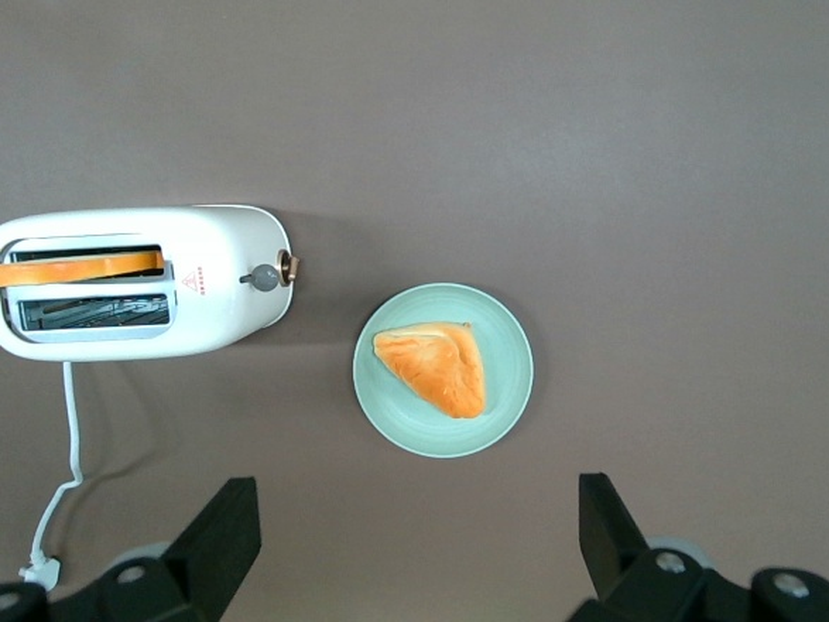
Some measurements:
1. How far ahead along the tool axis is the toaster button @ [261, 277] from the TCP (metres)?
0.322 metres.
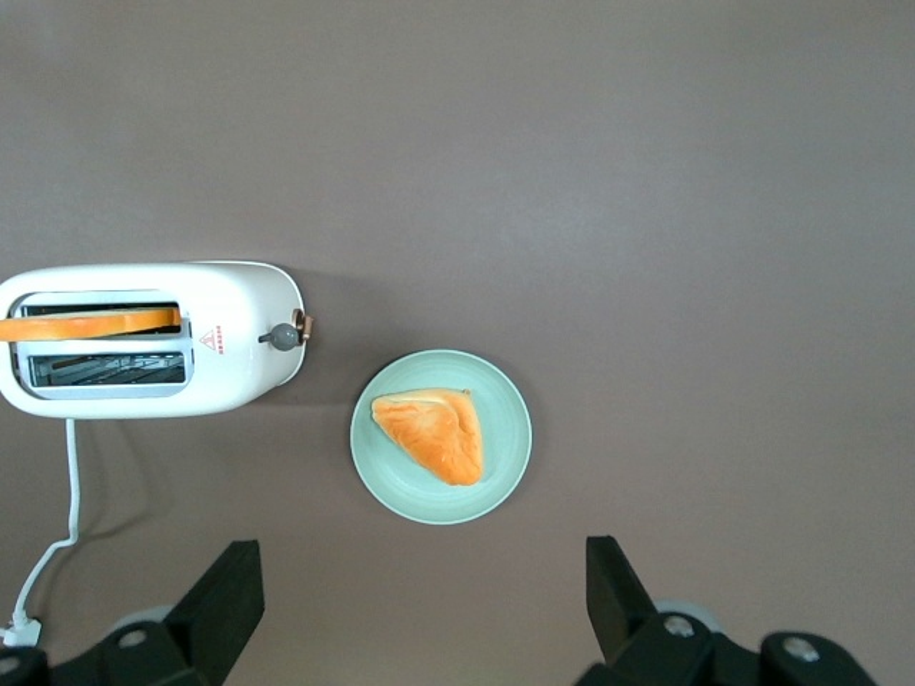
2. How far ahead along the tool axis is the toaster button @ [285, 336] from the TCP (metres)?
0.333 metres.
